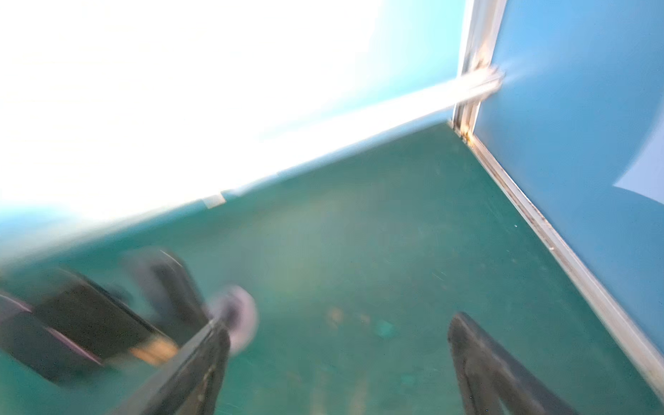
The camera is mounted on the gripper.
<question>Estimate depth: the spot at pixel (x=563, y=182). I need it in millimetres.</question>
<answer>324</answer>
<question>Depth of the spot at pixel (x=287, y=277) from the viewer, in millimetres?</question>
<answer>408</answer>
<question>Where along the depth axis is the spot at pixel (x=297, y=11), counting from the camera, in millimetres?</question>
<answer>327</answer>
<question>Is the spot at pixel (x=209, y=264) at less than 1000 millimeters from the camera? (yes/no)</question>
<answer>Yes</answer>
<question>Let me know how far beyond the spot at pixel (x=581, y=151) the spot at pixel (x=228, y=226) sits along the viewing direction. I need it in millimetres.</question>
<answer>217</answer>
